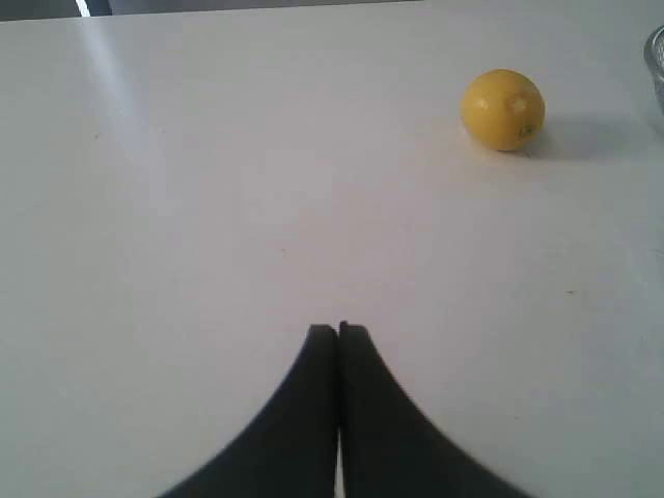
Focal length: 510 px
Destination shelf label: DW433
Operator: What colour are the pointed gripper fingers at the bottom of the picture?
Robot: The gripper fingers are black.
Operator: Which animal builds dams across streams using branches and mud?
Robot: Beavers build dams across streams with branches and mud.
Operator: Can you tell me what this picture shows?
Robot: A round yellow fruit sits on a pale, mostly empty tabletop, with dark gripper fingers at the bottom and part of a shiny grey object at the right edge.
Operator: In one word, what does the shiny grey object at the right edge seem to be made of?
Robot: Metal
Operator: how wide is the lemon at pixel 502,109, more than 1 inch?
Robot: yep
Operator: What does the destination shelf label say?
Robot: The destination shelf label says DW433.
